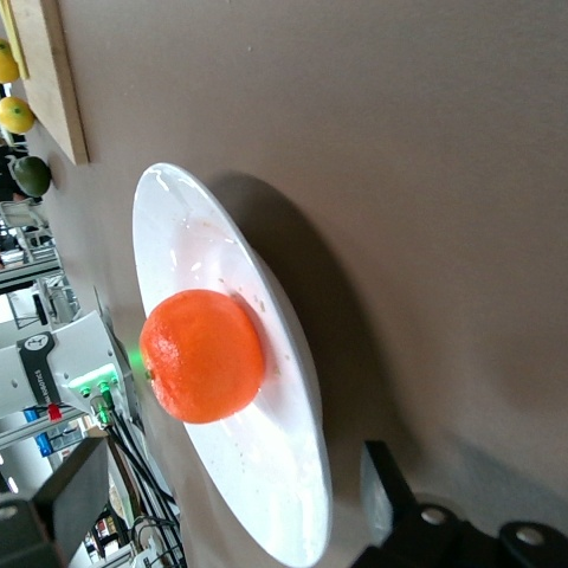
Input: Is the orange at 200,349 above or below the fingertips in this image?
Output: The orange at 200,349 appears above the fingertips in the image.
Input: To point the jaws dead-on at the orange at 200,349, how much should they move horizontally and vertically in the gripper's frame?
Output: Go 2.1 cm left and 2.3 cm up.
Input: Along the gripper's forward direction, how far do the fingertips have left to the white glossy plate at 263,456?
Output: 9.8 cm more.
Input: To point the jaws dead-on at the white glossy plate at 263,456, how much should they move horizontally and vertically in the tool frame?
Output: It's 0.9 cm right and 5.2 cm down.
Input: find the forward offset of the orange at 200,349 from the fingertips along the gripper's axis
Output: The orange at 200,349 is 5.7 cm ahead.
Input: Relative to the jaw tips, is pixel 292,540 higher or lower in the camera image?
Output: Pixel 292,540 is lower in the camera image.
